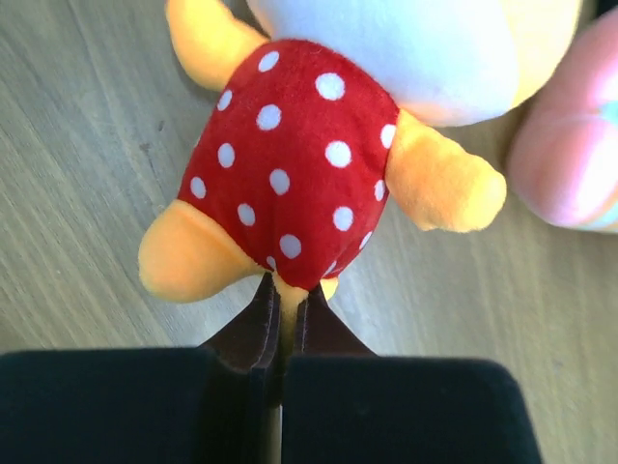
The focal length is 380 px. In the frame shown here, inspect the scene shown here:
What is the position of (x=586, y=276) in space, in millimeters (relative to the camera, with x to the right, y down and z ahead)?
(182, 27, 247)

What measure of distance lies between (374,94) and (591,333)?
256 millimetres

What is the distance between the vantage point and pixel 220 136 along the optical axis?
11.8 centimetres

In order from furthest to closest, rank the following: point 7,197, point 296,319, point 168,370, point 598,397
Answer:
point 598,397 > point 7,197 > point 296,319 > point 168,370

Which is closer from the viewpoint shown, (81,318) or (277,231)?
(277,231)

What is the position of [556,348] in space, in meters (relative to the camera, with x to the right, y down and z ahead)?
(0.169, 0.077, 0.258)

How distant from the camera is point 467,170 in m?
0.10

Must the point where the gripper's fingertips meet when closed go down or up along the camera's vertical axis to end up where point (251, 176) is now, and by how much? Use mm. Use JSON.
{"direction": "up", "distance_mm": 37}

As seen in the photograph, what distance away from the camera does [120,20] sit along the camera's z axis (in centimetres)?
15.8

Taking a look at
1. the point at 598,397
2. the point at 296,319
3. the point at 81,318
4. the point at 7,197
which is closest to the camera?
the point at 296,319

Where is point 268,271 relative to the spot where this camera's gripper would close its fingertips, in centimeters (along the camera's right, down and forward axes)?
(-0.8, -0.7, -1.9)

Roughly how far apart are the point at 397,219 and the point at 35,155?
17.6 centimetres

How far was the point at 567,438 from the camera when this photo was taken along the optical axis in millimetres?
285

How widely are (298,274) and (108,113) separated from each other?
0.12 metres

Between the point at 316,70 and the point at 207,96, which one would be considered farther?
the point at 207,96

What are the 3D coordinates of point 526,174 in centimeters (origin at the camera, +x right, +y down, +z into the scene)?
(10.1, -2.9, 17.6)

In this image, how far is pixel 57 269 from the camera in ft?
0.58

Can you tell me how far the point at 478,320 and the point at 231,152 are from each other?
19.4 cm

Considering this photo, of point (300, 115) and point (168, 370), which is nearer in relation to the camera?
point (168, 370)

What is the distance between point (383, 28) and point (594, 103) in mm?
107

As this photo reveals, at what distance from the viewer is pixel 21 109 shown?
0.16 metres

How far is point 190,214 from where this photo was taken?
12.5cm

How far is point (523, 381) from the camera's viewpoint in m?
0.26

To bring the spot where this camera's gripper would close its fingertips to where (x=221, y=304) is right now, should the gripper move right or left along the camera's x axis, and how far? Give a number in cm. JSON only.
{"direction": "left", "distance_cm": 4.1}

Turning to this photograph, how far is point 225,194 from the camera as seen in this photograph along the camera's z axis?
0.12 meters

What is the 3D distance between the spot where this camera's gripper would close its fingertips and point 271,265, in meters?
0.03

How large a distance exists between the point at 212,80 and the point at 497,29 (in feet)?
0.30
